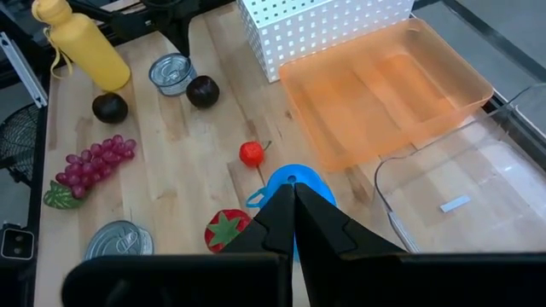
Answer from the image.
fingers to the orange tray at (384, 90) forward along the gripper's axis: 15.1 in
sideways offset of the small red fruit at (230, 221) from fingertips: 2.4 in left
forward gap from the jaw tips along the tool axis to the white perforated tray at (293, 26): 14.8 in
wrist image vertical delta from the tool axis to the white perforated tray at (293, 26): 3.4 in up
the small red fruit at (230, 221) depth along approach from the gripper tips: 7.6 in
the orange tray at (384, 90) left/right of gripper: right
